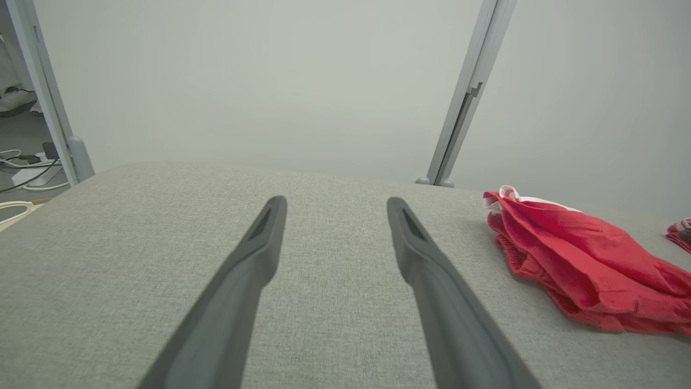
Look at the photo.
measured depth of the spot at [340, 212] (mm)	328
sensor-to-spot at [426, 257] distance (mm)	75
the spot at [347, 67] / the spot at [569, 187] distance (mm)	730
the spot at [95, 216]/the spot at [347, 67] closer to camera	spot at [95, 216]
the spot at [208, 201] camera distance (mm)	319
the spot at [95, 216] / the spot at [340, 212] distance (mm)	270
nearer item, the spot at [569, 187] vs the spot at [69, 327]	spot at [69, 327]
line length the spot at [208, 201] to the spot at [426, 257] (mm)	308
